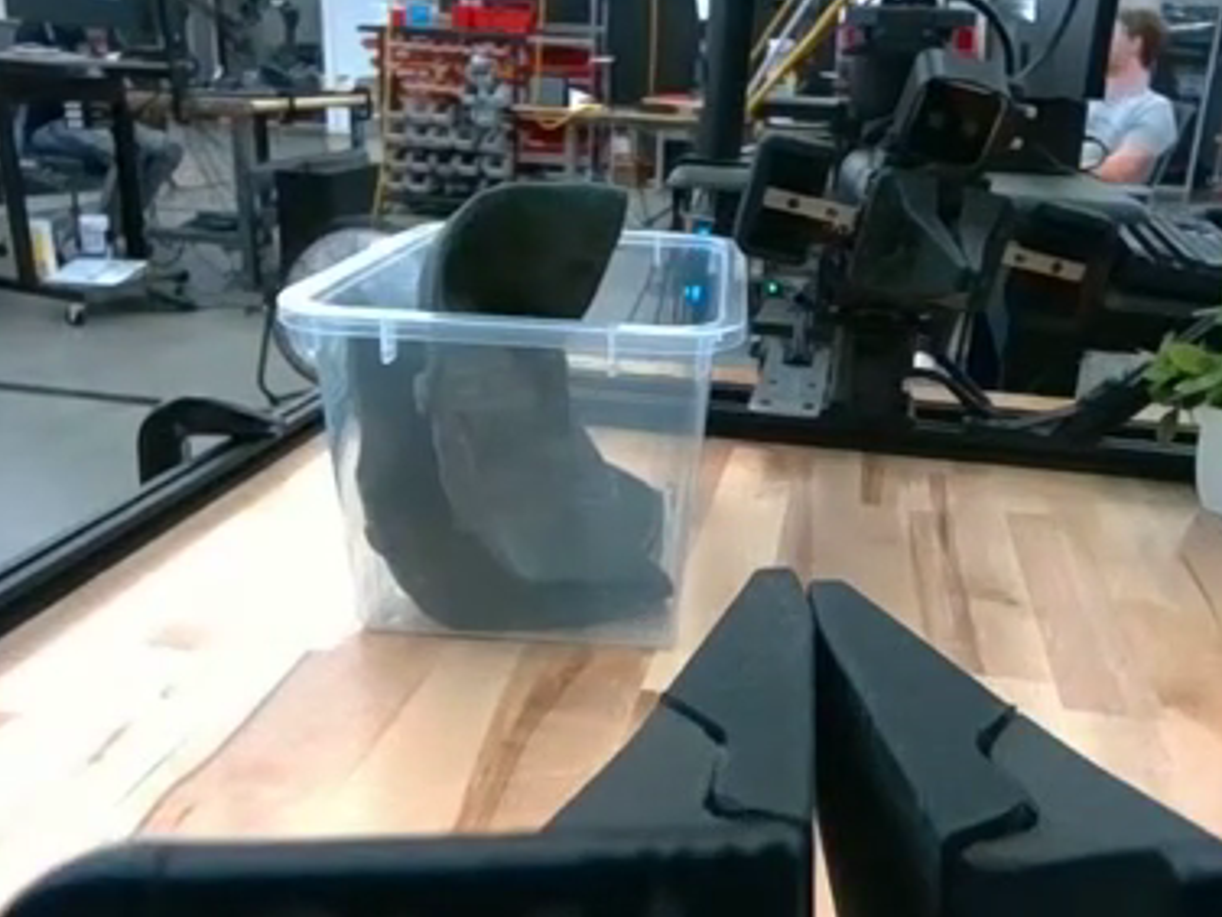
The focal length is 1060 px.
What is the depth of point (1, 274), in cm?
410.6
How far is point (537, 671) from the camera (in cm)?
45.5
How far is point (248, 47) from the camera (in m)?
4.628
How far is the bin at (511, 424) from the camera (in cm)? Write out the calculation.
Physical size ≈ 15.3 cm
Opposite edges: (326, 428), (699, 438)
Apparent size = √((699 - 326)² + (438 - 428)²) = 373 px
Depth = focal length × physical size / apparent size = 1060 × 15.3 / 373 = 43.5 cm
